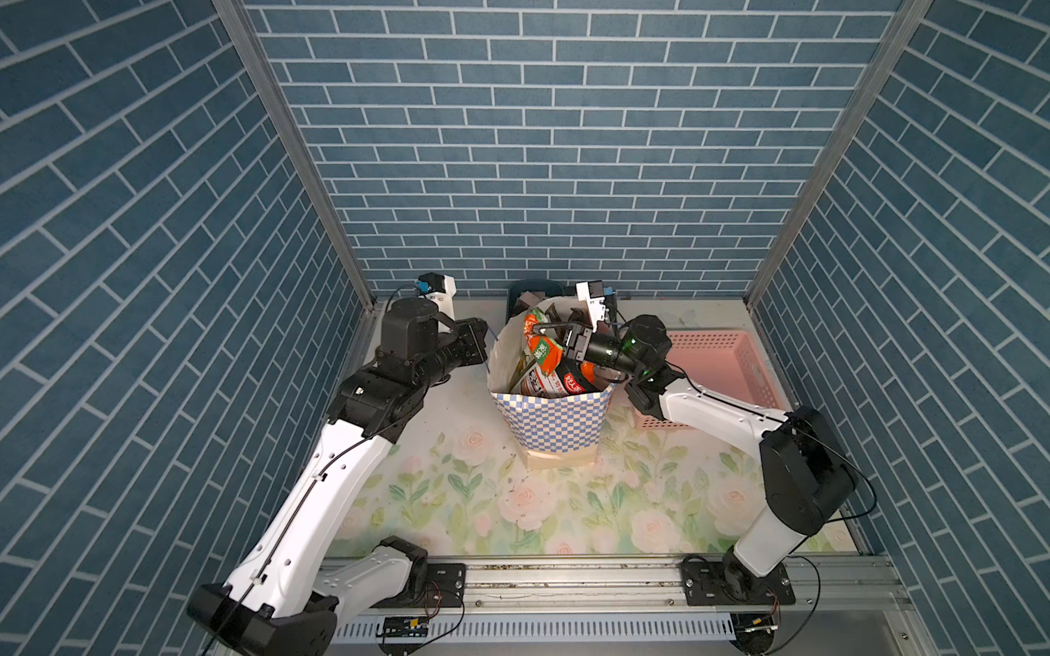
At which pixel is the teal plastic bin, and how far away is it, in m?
(533, 285), 1.209 m
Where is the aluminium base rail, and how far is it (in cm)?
(507, 589), 76.1 cm
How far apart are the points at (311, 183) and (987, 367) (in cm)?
132.9
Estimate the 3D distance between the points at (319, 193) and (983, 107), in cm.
125.8
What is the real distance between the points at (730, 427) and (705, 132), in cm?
68.4
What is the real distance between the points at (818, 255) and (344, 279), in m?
1.26
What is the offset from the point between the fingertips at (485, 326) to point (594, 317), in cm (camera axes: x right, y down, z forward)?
18.7, -1.4, 0.8
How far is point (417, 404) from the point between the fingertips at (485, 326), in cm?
22.9
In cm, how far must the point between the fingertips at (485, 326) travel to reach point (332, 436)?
31.3
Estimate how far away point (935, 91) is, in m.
0.69
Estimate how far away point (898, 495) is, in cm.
75.6
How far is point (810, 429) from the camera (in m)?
0.48
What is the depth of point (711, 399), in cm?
58.3
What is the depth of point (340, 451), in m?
0.43
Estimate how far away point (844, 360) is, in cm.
89.3
